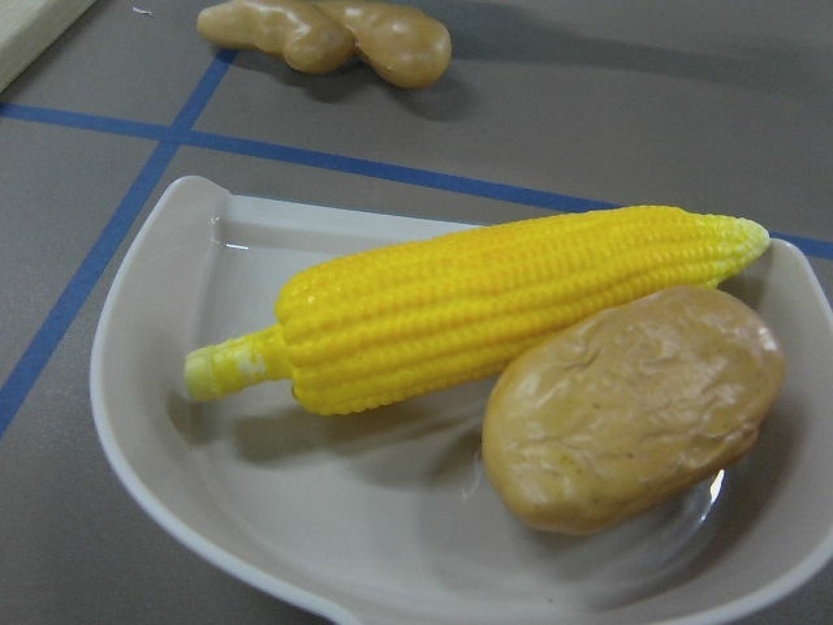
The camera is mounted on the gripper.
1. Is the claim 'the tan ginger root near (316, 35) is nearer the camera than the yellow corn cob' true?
no
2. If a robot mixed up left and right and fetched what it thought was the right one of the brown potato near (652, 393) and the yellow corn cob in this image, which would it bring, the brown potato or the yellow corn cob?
the yellow corn cob
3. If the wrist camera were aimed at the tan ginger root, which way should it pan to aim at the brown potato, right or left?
right
